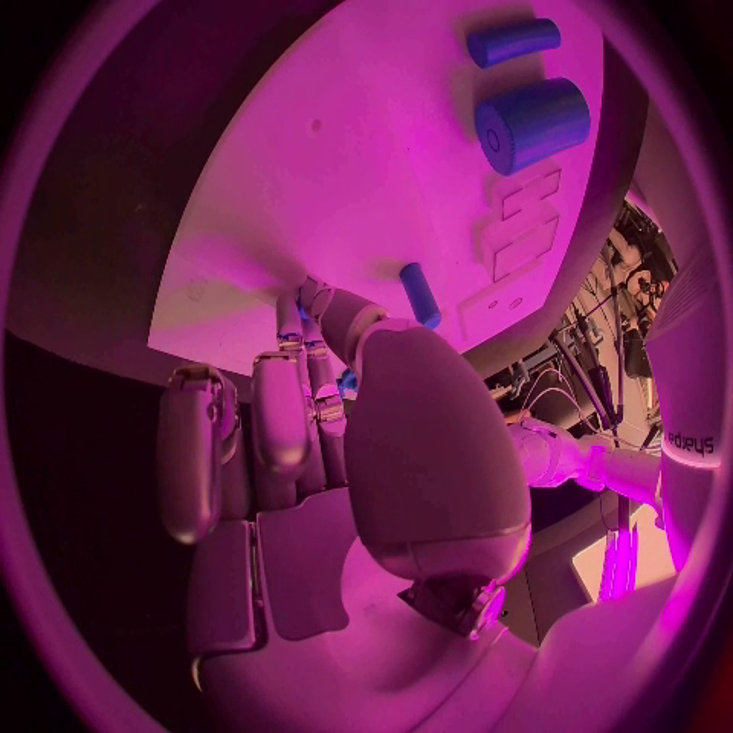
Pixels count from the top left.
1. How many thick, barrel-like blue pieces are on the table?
There is one thick, barrel-like blue piece.
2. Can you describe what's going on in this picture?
A robotic hand with jointed fingers reaches toward a pale tabletop that holds several blue pieces and some flat rectangular shapes. Off to the right there is a cluttered area with cables, along with what looks like another robot arm. The round view is dark around its edges.
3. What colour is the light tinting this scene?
A strong magenta-pink light tints most of the scene.
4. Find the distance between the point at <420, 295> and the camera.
approx. 13.0 centimetres
